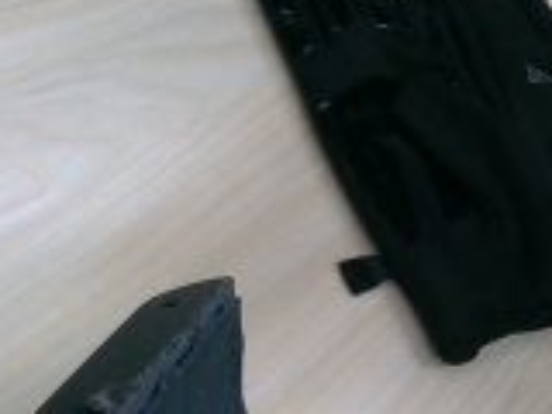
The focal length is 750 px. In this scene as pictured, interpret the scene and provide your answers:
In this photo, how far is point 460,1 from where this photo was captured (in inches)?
14.49

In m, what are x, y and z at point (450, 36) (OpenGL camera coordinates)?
(0.083, 0.081, -0.354)

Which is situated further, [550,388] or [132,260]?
[550,388]

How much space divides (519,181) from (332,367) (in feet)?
0.409

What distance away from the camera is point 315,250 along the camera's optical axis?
278 mm

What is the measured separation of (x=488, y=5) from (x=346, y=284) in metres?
0.179

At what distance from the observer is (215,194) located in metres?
0.272

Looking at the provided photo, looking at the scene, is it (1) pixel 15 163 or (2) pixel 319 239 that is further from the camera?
(2) pixel 319 239

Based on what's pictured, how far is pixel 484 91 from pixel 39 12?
18.6cm

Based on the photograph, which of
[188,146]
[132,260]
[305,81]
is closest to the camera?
[132,260]

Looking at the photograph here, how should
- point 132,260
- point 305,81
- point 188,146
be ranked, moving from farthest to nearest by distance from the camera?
point 305,81, point 188,146, point 132,260

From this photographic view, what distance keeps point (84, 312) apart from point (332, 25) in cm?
15.3

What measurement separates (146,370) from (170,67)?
0.227 m

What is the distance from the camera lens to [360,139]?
0.986 feet

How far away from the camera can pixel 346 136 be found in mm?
298

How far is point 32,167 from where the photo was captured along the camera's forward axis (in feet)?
0.824

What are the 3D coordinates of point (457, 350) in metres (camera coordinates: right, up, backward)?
(0.066, -0.052, -0.266)

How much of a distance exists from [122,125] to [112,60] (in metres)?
0.026

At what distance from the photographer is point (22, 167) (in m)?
0.250

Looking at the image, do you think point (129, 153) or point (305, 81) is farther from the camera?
point (305, 81)

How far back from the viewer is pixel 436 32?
13.79 inches

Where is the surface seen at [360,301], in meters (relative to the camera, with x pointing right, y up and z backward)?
(0.031, -0.035, -0.275)

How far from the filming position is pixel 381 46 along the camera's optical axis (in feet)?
1.062
